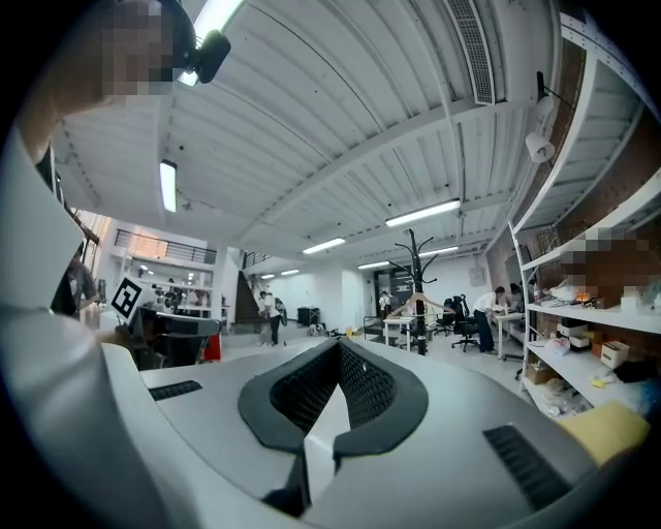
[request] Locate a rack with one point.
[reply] (417, 272)
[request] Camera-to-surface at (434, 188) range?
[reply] Estimated at 2.12 metres.
